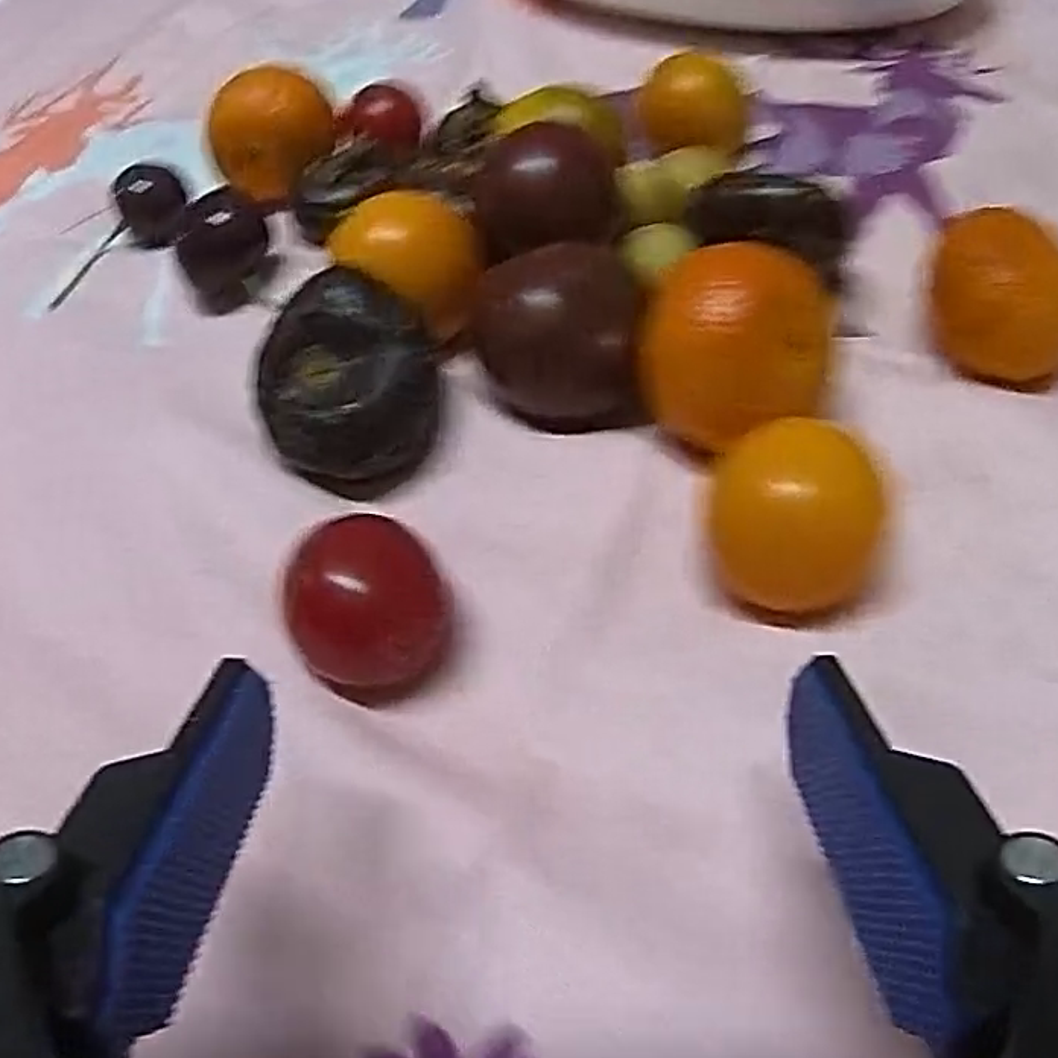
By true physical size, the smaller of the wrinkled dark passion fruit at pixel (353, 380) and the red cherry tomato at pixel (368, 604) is the red cherry tomato.
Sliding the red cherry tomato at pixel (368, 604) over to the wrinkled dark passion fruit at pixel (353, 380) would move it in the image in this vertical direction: up.
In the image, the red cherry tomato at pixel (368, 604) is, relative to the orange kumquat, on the left.
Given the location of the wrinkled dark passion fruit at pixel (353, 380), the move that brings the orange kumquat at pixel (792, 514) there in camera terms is 8.2 centimetres left, 2.5 centimetres up and 3.6 centimetres forward.
